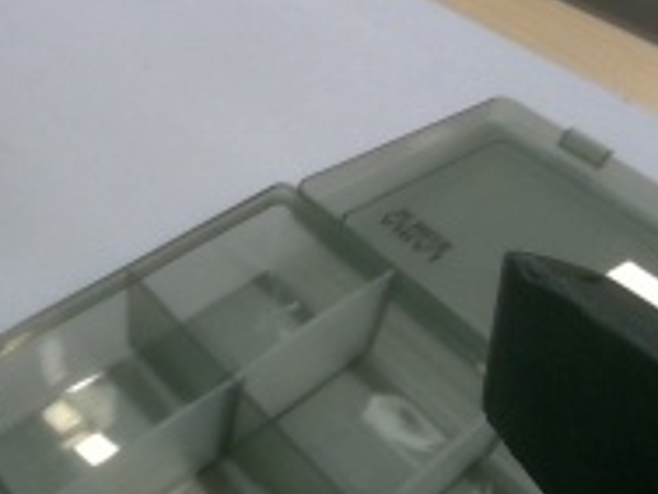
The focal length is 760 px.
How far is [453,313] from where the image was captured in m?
0.231

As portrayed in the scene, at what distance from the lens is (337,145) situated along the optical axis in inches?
13.44

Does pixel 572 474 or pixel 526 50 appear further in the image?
pixel 526 50

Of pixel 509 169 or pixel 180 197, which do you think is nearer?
pixel 180 197

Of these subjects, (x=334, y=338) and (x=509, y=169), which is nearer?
(x=334, y=338)

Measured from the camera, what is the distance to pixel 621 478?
0.083m

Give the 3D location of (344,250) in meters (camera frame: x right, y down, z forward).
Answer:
(0.004, 0.001, 0.252)

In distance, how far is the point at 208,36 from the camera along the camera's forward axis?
1.255 ft

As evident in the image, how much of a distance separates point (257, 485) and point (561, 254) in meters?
0.157

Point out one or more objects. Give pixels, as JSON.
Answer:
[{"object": "clear compartment box", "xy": [250, 418]}]

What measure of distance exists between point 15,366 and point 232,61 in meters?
0.213

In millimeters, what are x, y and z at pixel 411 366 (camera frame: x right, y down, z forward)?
(25, 39, 258)

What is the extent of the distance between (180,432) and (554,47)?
1.159 ft

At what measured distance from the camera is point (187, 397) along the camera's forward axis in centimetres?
23.4

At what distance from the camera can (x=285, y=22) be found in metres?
0.403

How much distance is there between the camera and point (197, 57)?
369mm

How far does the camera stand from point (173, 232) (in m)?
0.289

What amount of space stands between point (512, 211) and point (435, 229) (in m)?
0.036
